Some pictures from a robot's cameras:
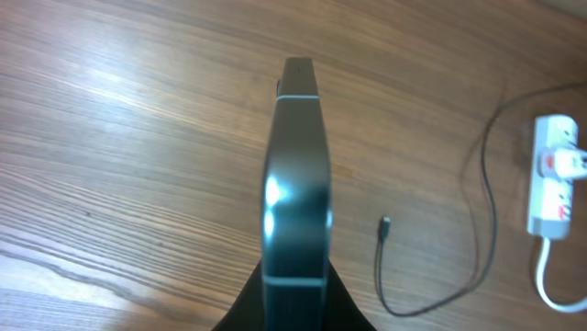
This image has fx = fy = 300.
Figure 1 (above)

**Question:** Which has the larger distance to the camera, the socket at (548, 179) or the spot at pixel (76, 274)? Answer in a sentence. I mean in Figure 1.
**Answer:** In terms of distance to the camera, between the socket at (548, 179) and the spot at pixel (76, 274) the larger belongs to the socket at (548, 179).

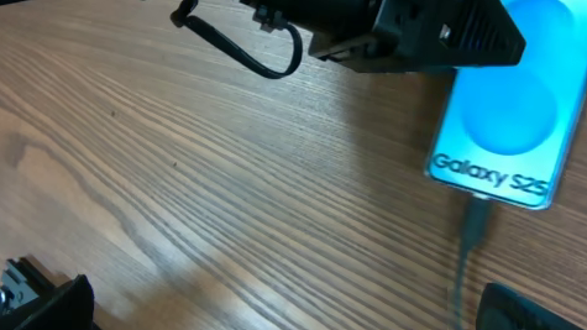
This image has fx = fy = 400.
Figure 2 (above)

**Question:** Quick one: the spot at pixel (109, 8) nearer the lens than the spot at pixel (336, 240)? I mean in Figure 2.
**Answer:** Nope

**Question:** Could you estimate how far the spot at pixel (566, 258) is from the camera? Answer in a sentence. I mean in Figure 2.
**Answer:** The estimated depth of the spot at pixel (566, 258) from the camera is 0.231 m.

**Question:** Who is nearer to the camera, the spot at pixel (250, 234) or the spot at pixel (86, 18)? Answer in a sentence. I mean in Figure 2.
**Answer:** Comparing how far the spot at pixel (250, 234) and the spot at pixel (86, 18) are from the camera, the nearer is the spot at pixel (250, 234).

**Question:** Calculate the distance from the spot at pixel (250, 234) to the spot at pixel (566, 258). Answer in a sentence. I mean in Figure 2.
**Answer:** The segment joining the spot at pixel (250, 234) and the spot at pixel (566, 258) has a length of 0.213 m.

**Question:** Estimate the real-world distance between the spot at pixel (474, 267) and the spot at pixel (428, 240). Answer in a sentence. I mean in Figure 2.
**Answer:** A straight line from the spot at pixel (474, 267) to the spot at pixel (428, 240) would be 0.031 m long.

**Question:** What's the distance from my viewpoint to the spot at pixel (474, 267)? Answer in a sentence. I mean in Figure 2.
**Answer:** The spot at pixel (474, 267) has a depth from the camera of 0.252 m.

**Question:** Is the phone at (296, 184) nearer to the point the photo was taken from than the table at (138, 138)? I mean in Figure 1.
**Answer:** Yep

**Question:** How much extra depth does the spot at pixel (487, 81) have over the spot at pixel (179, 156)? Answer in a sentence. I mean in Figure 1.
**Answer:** The depth of the spot at pixel (487, 81) exceeds that of the spot at pixel (179, 156) by 0.082 m.

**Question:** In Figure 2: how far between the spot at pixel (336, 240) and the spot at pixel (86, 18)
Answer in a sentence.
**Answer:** The estimated distance from the spot at pixel (86, 18) to the spot at pixel (336, 240) is 0.377 m.

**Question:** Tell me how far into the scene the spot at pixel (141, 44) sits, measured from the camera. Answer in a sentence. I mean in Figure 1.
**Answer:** The spot at pixel (141, 44) is at a depth of 0.416 m.

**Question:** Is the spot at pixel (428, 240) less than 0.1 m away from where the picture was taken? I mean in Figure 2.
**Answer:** Nope

